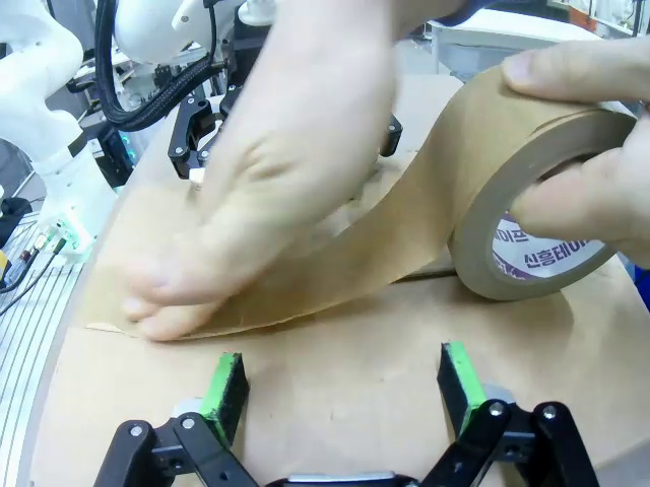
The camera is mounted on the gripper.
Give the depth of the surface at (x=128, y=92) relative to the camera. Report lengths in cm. 175
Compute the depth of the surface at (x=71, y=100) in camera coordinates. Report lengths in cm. 282
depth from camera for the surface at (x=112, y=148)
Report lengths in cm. 157
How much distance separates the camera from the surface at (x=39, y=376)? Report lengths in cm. 42
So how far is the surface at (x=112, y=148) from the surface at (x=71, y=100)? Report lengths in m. 2.16
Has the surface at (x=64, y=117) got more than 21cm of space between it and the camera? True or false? true
